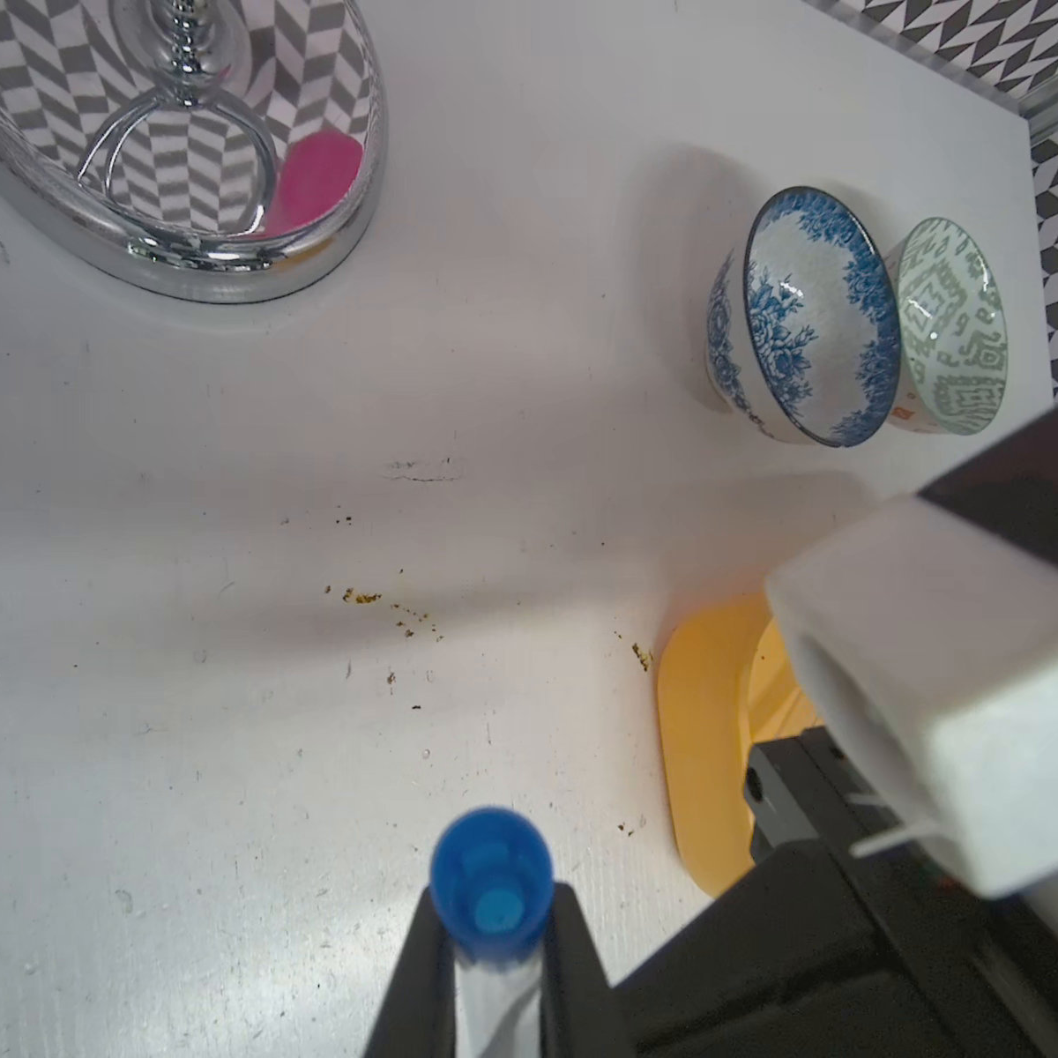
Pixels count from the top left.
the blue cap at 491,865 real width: 1.7 cm
